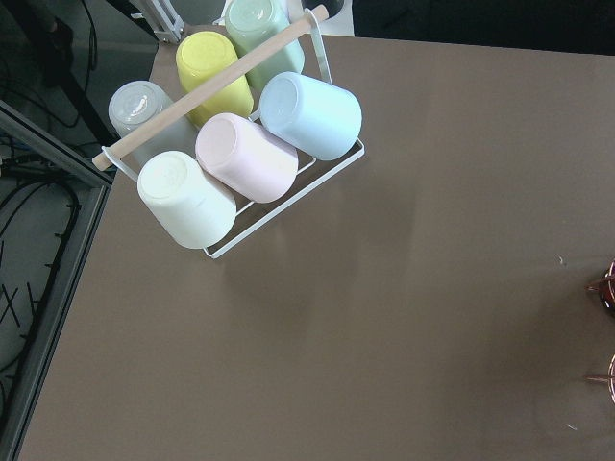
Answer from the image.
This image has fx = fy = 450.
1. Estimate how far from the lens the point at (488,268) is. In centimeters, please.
Its depth is about 48.0 cm.
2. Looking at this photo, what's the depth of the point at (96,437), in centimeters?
Somewhere near 49.6 cm.
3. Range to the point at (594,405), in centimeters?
The depth is 42.7 cm.
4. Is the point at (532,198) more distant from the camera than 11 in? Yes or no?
Yes
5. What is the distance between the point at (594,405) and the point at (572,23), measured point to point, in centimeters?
Best guess: 43.6 cm.
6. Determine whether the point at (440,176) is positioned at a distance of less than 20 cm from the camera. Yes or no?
No
